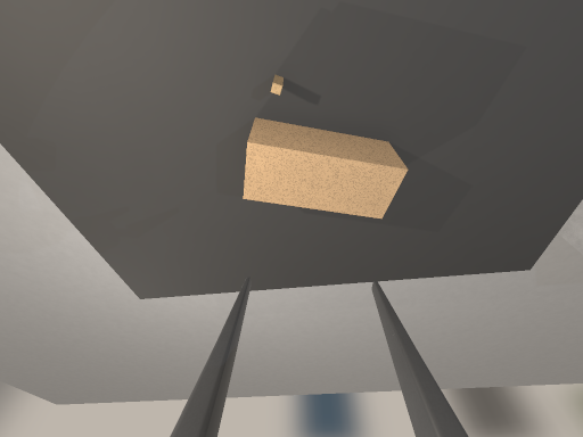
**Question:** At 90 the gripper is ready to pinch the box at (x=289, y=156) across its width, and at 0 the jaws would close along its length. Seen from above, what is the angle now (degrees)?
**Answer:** 10°

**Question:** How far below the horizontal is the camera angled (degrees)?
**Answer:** 50°

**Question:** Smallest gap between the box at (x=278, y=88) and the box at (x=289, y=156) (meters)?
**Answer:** 0.06 metres

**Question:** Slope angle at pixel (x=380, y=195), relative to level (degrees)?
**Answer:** 0°

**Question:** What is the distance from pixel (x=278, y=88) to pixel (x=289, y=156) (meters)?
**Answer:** 0.10 metres

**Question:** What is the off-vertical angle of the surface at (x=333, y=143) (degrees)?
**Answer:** 0°

